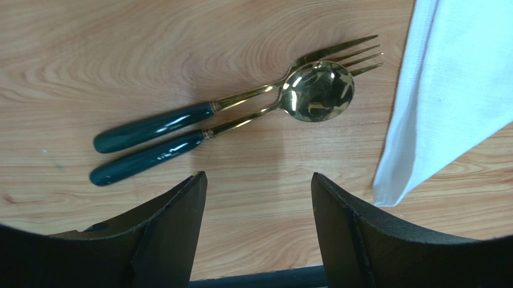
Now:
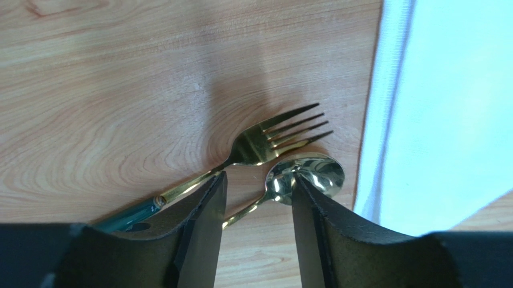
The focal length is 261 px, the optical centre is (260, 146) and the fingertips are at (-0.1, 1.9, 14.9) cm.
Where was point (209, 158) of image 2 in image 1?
[268, 64]
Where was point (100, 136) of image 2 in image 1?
[170, 31]
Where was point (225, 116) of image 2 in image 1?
[287, 23]
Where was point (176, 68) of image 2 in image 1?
out of view
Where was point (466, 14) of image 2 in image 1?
out of view
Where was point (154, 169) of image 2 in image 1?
[215, 69]
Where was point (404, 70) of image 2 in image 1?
out of view
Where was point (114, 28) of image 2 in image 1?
out of view
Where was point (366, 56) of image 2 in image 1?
out of view
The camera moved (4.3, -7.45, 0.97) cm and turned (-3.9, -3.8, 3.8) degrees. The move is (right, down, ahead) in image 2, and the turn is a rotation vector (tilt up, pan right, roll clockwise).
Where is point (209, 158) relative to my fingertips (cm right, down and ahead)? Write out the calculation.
In image 1: (268, 64)
Lens distortion: small
With the camera's turn undone = (268, 64) rotated by (3.9, 3.8, -3.8) degrees = (280, 43)
Parallax in y = 43 - 158 = -115 px
Pixels from centre = 43 - 146 = -103 px
Depth = (focal length * move down - pixels from centre * move ahead) / parallax = (261 * (-7.45) - (-103) * 0.97) / (-115) = (-1944.45 - (-99.91)) / (-115) = -1844.54 / (-115) = 16.0 cm
Right of the camera = (x - centre x) * depth / focal length = (209 - 260) * 16.0 / 261 = -3.1 cm
Down from the camera = (y - centre y) * depth / focal length = (158 - 146) * 16.0 / 261 = 0.7 cm
Offset = (right, down, depth) - fingertips = (-3.1, 0.7, 16.0) - (-0.1, 1.9, 14.9) = (-3.0, -1.2, 1.1) cm
Between the fingers? no
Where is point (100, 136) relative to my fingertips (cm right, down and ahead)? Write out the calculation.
In image 1: (170, 31)
Lens distortion: small
With the camera's turn undone = (170, 31) rotated by (3.9, 3.8, -3.8) degrees = (178, 18)
Parallax in y = 18 - 136 = -118 px
Pixels from centre = 18 - 146 = -128 px
Depth = (focal length * move down - pixels from centre * move ahead) / parallax = (261 * (-7.45) - (-128) * 0.97) / (-118) = (-1944.45 - (-124.16)) / (-118) = -1820.29 / (-118) = 15.4 cm
Right of the camera = (x - centre x) * depth / focal length = (100 - 260) * 15.4 / 261 = -9.4 cm
Down from the camera = (y - centre y) * depth / focal length = (136 - 146) * 15.4 / 261 = -0.6 cm
Offset = (right, down, depth) - fingertips = (-9.4, -0.6, 15.4) - (-0.1, 1.9, 14.9) = (-9.3, -2.5, 0.5) cm
Between the fingers? no
